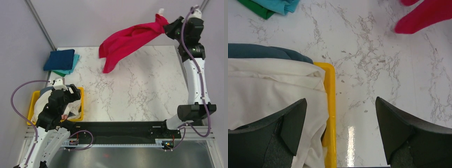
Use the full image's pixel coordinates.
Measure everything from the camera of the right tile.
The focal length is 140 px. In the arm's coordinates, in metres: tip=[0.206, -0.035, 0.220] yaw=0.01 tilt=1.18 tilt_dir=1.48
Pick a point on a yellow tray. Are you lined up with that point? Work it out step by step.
Yellow tray: pixel (329, 116)
Where the gripper would land if lowered straight down: (324, 113)
Offset right in the image ≈ 0.013 m
Offset up in the image ≈ -0.005 m
Image right, in the arm's axes = (cos(yaw), sin(yaw)) = (cos(0.01), sin(0.01)) = (1.000, 0.010)
Image up, in the arm's axes = (-sin(yaw), cos(yaw)) = (-0.010, 1.000)
Move = offset right × image right + offset up × image up = 0.013 × (1.000, 0.010) + (-0.005) × (-0.010, 1.000) = (0.013, -0.005) m
Target = tip + move = (0.206, -0.035) + (0.013, -0.005) = (0.219, -0.040) m
Length of the move = √(0.013² + (-0.005)²) = 0.014 m
Lined up (within 0.02 m)? 0.014 < 0.02, so yes
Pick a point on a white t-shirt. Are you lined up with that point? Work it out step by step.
White t-shirt: pixel (270, 90)
Where the gripper would land if lowered straight down: (324, 113)
Offset right in the image ≈ -0.099 m
Offset up in the image ≈ 0.032 m
Image right, in the arm's axes = (cos(yaw), sin(yaw)) = (cos(0.01), sin(0.01)) = (1.000, 0.010)
Image up, in the arm's axes = (-sin(yaw), cos(yaw)) = (-0.010, 1.000)
Move = offset right × image right + offset up × image up = -0.099 × (1.000, 0.010) + 0.032 × (-0.010, 1.000) = (-0.099, 0.031) m
Target = tip + move = (0.206, -0.035) + (-0.099, 0.031) = (0.107, -0.004) m
Length of the move = √((-0.099)² + 0.031²) = 0.104 m
Lined up (within 0.02 m)? 0.104 ≥ 0.02, so no
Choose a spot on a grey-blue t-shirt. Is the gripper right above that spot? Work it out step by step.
Grey-blue t-shirt: pixel (263, 52)
Where the gripper would land if lowered straight down: (324, 113)
Offset right in the image ≈ -0.124 m
Offset up in the image ≈ 0.110 m
Image right, in the arm's axes = (cos(yaw), sin(yaw)) = (cos(0.01), sin(0.01)) = (1.000, 0.010)
Image up, in the arm's axes = (-sin(yaw), cos(yaw)) = (-0.010, 1.000)
Move = offset right × image right + offset up × image up = -0.124 × (1.000, 0.010) + 0.110 × (-0.010, 1.000) = (-0.125, 0.109) m
Target = tip + move = (0.206, -0.035) + (-0.125, 0.109) = (0.081, 0.074) m
Length of the move = √((-0.125)² + 0.109²) = 0.166 m
Lined up (within 0.02 m)? 0.166 ≥ 0.02, so no
